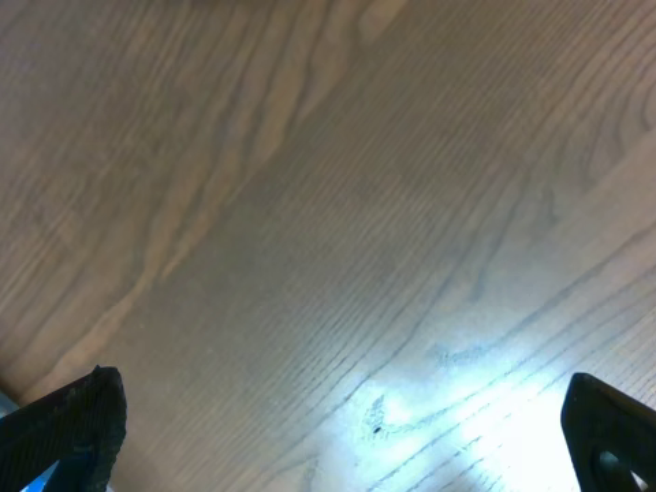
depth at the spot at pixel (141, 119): 32.1 centimeters
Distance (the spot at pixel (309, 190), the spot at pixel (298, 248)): 4.3 centimeters
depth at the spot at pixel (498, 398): 33.2 centimeters
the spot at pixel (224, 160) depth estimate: 32.0 centimeters
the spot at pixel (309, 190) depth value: 31.9 centimeters
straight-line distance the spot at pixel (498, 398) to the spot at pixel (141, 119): 33.5 centimeters
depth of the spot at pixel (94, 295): 34.5 centimeters
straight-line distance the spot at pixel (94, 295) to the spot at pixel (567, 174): 36.0 centimeters
